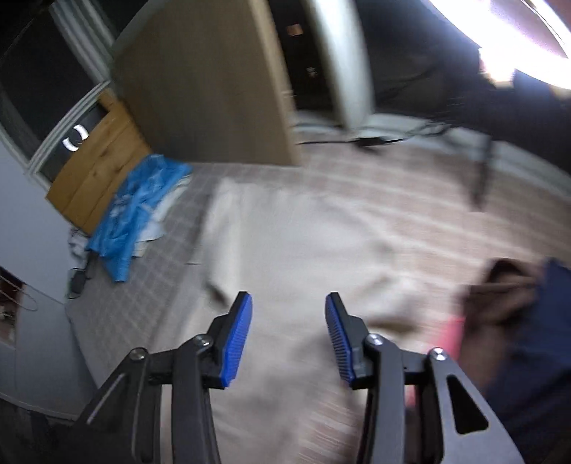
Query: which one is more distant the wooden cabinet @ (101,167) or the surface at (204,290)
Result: wooden cabinet @ (101,167)
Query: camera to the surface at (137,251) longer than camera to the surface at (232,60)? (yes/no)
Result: Yes.
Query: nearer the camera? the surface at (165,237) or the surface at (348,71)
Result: surface at (348,71)
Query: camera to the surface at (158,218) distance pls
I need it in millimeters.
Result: 468
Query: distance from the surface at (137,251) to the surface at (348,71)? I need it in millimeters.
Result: 580
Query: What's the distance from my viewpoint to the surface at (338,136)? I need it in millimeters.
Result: 446
